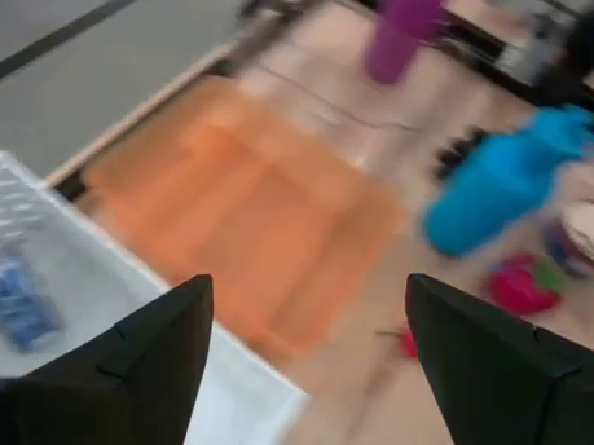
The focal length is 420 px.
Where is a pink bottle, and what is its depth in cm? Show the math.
Location: (396, 52)
Edge pixels: (379, 20), (431, 36)
Span in pixels = √((431 - 379)² + (36 - 20)²) = 54 px
Physical span ≈ 6.7 cm
Depth = focal length × physical span / span in pixels = 420 × 6.7 / 54 = 52.1 cm
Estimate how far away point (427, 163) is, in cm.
52.8
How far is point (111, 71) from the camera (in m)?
1.644
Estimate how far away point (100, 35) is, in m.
1.733
